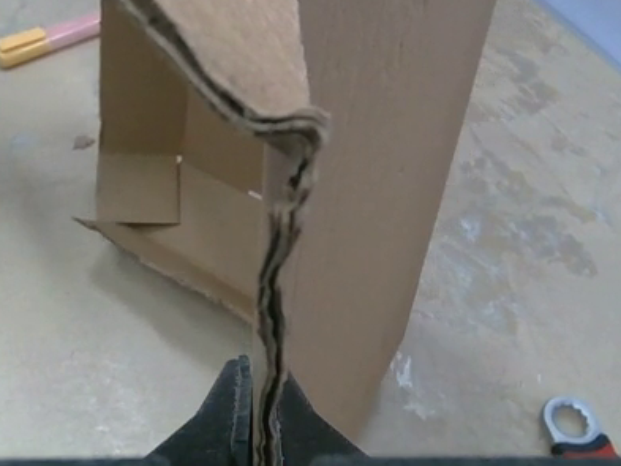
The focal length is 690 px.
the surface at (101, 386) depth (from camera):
39.0 cm.
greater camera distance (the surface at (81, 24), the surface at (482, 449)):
The surface at (81, 24).
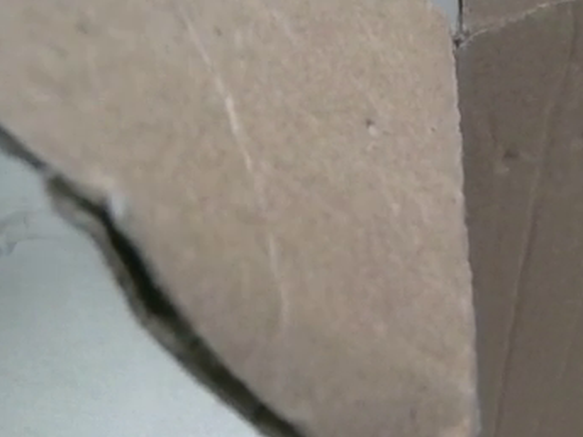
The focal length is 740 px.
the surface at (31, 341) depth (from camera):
45.5 cm.
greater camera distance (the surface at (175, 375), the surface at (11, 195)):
The surface at (11, 195).
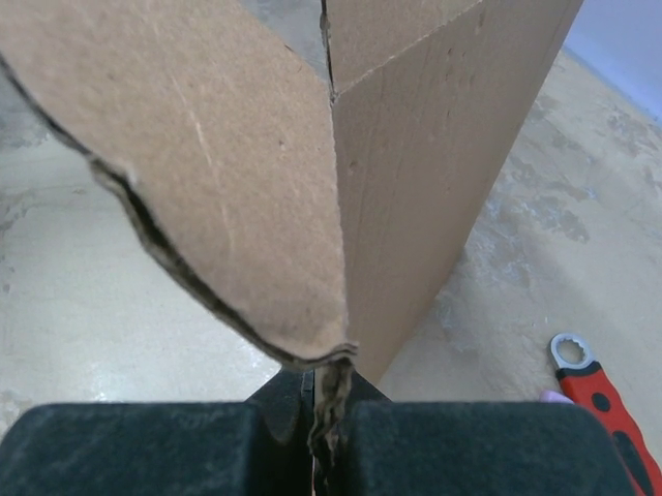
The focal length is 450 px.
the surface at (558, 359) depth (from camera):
34.4 cm.
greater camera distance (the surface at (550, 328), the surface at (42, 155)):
The surface at (42, 155).
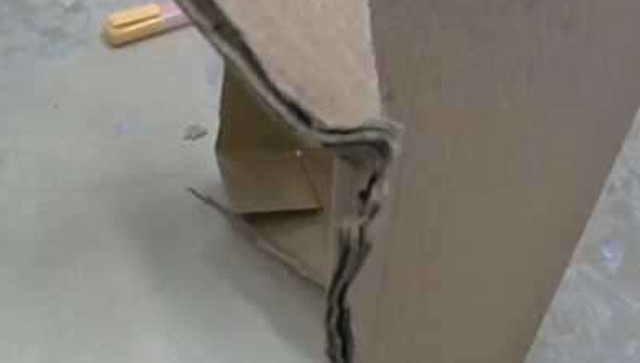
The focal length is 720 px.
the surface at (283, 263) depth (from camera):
43.7 cm.
